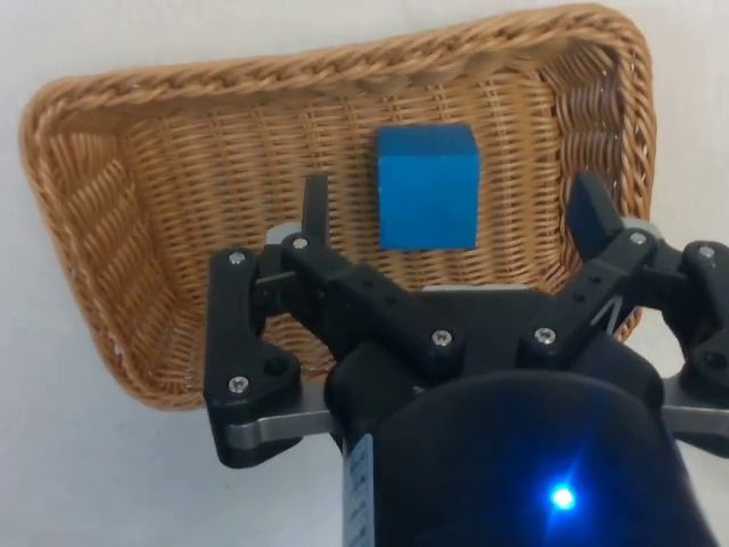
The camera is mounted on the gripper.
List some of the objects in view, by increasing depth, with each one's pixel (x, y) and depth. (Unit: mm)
- blue cube: [428, 176]; 333 mm
- brown wicker basket: [137, 177]; 386 mm

